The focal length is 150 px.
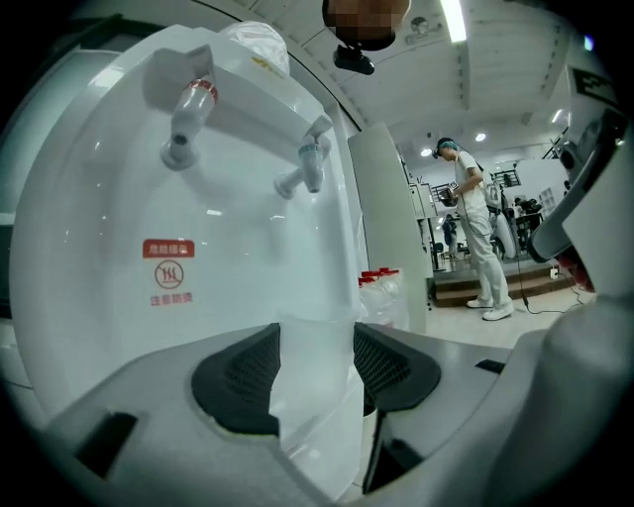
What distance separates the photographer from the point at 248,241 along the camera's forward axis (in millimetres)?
120

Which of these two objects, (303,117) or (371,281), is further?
(371,281)

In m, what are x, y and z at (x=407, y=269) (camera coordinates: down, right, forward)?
(0.128, 0.653, 0.970)

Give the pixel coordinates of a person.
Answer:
(477,233)

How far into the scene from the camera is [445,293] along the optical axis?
1348 millimetres

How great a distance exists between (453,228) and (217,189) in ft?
18.623

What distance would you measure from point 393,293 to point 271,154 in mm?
955

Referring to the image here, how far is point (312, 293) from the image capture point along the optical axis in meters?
0.146

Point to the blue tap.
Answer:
[305, 171]

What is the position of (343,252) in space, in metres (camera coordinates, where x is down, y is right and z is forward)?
(0.000, 0.028, 0.155)

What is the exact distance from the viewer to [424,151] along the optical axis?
15.109 ft

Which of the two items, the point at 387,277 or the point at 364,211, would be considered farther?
the point at 364,211

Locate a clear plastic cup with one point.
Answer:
(315,381)

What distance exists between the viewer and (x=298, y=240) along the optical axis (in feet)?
0.479

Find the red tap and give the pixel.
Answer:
[189,118]

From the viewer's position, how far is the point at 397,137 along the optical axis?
2.019m

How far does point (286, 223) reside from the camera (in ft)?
0.465

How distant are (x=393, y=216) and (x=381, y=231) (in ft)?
0.481

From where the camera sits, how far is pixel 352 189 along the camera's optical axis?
1.287 meters

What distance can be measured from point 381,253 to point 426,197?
956mm

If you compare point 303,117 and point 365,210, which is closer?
point 303,117
